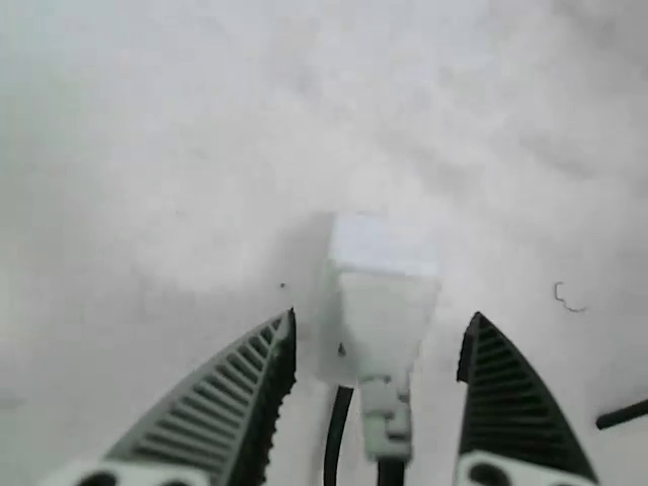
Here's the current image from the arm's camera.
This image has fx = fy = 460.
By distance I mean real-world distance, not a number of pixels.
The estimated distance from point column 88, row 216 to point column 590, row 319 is 0.15 m.
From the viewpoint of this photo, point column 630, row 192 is 0.12 m away.
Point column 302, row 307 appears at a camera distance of 0.14 m.
